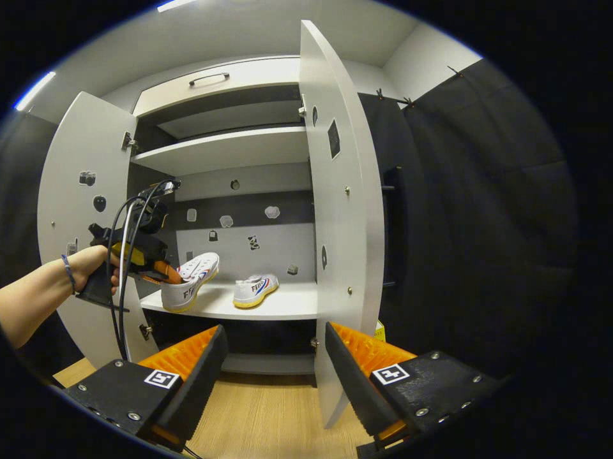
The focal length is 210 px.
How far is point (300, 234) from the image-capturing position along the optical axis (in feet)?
2.31

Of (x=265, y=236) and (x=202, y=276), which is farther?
(x=265, y=236)

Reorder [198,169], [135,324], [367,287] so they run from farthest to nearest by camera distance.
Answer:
[198,169] > [135,324] > [367,287]

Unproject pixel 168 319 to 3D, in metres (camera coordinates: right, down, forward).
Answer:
(-0.451, 0.348, 0.494)

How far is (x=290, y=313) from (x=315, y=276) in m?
0.31

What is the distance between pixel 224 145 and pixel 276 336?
685 mm

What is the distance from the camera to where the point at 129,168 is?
1.246ft

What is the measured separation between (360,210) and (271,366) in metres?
0.53

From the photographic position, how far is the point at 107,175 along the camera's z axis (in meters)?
0.28

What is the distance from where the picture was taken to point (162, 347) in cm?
40.0

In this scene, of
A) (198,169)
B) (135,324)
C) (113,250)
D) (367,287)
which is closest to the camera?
(367,287)

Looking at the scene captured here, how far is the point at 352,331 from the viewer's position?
13.1cm

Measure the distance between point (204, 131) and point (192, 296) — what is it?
656 millimetres

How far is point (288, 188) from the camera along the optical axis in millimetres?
696

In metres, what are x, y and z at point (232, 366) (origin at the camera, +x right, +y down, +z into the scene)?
(-0.182, 0.426, 0.399)

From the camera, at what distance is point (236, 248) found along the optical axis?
2.245 ft

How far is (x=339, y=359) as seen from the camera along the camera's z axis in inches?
4.21

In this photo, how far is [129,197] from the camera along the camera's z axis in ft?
1.30

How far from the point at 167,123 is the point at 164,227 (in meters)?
0.43

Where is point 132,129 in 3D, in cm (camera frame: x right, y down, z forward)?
(-48.1, -34.5, 34.2)

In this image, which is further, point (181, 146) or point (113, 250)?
point (181, 146)

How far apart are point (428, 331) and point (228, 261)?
3.315ft

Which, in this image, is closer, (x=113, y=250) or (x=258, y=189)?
(x=113, y=250)
